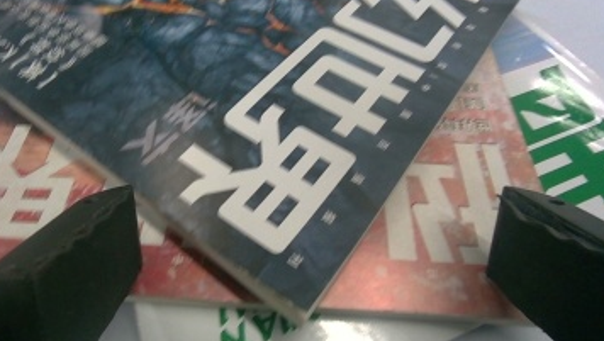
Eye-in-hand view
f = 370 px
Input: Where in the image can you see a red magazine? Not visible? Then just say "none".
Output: (433, 255)
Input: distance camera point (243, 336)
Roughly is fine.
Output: roughly 9 cm
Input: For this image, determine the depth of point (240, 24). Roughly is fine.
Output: roughly 14 cm
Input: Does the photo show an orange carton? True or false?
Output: false
